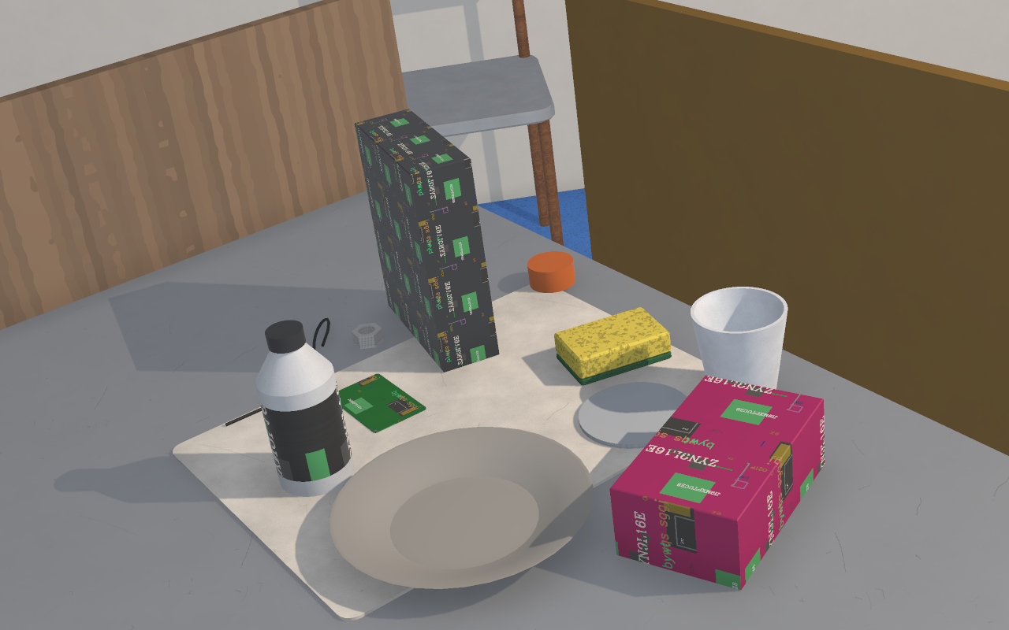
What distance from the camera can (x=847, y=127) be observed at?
144.0 centimetres

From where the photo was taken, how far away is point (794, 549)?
38.58 inches

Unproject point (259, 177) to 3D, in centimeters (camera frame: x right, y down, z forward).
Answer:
(-28.1, -15.8, 157.1)

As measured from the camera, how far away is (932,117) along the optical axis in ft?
4.405

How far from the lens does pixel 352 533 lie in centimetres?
103.0

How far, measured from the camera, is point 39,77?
11.461 ft

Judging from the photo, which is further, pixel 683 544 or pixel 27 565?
pixel 27 565

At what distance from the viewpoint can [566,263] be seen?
1365 millimetres

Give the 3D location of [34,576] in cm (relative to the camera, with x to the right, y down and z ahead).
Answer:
(-36.5, 20.3, 106.4)

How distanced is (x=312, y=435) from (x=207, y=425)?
0.187 m

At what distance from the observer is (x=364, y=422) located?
1194 millimetres

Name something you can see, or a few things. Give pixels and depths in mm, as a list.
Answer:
- coaster (628, 413): 1148 mm
- plate (461, 507): 1062 mm

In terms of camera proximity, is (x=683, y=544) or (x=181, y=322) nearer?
(x=683, y=544)

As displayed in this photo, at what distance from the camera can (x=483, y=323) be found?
124.8 cm

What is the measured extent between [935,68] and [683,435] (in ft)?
1.770

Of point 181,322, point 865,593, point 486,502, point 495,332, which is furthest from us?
point 181,322

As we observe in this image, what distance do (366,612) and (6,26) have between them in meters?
2.862

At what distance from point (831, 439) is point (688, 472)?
176 millimetres
